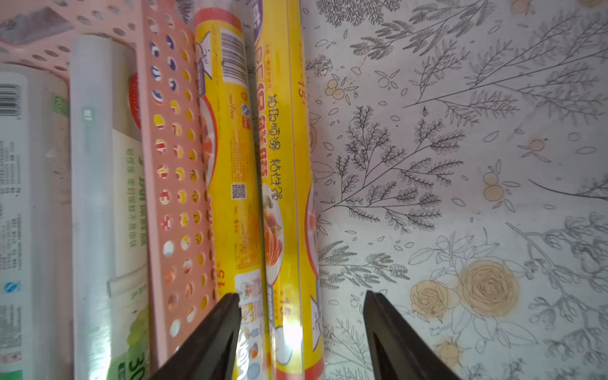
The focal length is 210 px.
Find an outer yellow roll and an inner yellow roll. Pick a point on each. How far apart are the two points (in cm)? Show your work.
Outer yellow roll: pixel (285, 165), depth ~ 15.1 cm
Inner yellow roll: pixel (227, 148), depth ~ 16.1 cm
Difference across the image ~ 4.7 cm
Depth difference = 16.1 - 15.1 = 1.0 cm
Straight-line distance = sqrt(difference across the image**2 + depth difference**2) = sqrt(4.7**2 + 1.0**2) = 4.8 cm
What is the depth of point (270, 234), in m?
0.156
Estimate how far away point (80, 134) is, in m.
0.176
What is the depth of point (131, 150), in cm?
18.8
